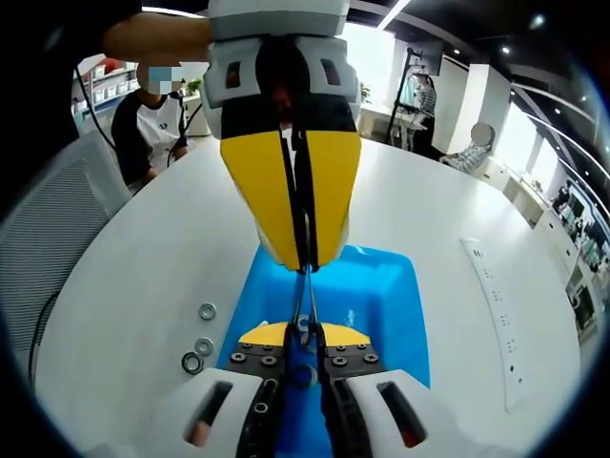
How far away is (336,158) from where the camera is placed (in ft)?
0.213

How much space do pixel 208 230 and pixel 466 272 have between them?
347mm

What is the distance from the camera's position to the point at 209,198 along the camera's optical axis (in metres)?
0.264

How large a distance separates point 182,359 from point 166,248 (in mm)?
129

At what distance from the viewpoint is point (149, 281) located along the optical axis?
154mm

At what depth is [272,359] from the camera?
68 millimetres

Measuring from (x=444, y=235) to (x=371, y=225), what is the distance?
136 mm

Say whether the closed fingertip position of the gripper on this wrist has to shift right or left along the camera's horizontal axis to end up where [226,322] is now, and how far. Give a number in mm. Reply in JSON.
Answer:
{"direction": "left", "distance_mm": 70}

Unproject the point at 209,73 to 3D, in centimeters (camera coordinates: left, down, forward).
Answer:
(4.7, -7.6, 6.5)

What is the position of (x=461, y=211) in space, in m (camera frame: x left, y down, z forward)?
(-0.339, -0.047, 0.342)

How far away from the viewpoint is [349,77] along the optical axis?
75 mm

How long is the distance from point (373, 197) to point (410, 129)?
202.1 cm

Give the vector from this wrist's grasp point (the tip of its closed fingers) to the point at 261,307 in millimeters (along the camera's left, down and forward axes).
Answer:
(40, -1, 27)

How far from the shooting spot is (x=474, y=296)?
18.4 centimetres

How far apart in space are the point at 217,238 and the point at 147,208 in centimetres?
15.0

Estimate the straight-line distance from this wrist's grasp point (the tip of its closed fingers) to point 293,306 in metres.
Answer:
0.040

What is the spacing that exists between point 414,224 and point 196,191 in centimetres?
34.0

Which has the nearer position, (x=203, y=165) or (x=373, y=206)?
(x=373, y=206)

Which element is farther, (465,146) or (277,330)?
(465,146)

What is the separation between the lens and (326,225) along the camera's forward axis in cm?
6.4

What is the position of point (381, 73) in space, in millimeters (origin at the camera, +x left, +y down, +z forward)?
(-1365, -2888, 2614)

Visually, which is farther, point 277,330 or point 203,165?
point 203,165

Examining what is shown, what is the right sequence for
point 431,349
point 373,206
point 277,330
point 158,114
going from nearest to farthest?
point 277,330 → point 431,349 → point 373,206 → point 158,114

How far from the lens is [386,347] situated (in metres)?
0.134

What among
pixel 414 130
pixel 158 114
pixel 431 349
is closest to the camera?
pixel 431 349

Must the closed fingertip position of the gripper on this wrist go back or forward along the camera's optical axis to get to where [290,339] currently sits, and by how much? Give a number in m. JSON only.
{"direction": "back", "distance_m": 0.035}

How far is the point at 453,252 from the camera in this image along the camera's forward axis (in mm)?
241
